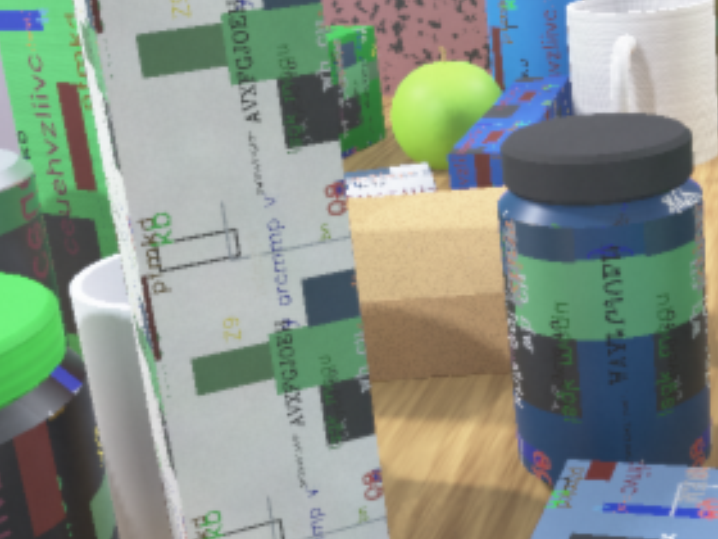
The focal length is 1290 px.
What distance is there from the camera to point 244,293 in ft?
0.83

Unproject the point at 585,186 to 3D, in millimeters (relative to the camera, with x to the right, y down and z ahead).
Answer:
(64, -24, 361)

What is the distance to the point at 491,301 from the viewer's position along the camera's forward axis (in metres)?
0.49

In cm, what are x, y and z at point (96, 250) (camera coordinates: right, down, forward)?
(-10.0, -0.7, 50.5)

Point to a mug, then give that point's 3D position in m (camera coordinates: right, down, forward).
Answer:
[647, 60], at (0.165, -0.119, 0.726)

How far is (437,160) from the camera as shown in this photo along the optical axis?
0.78 m

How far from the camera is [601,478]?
357 millimetres

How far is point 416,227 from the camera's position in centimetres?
57.9

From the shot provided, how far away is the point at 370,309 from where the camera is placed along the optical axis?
496mm

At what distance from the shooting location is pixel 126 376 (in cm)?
37.4

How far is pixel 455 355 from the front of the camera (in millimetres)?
498
